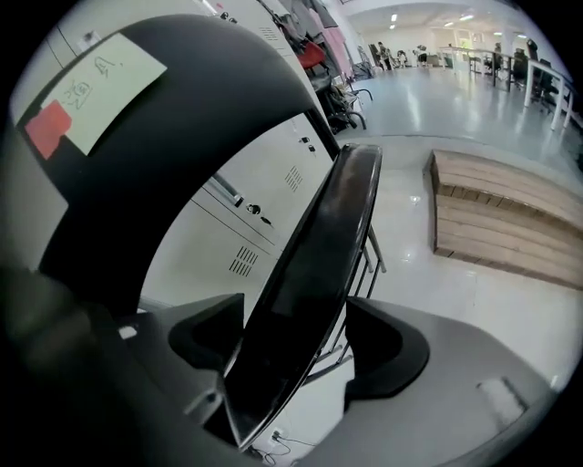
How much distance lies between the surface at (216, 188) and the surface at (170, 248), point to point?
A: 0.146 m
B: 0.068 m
A: 0.146 m
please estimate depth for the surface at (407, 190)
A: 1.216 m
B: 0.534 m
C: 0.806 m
C: 0.806 m
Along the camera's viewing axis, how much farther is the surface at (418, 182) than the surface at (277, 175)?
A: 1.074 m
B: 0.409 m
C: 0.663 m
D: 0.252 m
B: 0.409 m
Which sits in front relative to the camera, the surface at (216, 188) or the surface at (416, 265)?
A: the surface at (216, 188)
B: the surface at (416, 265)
A: the surface at (216, 188)
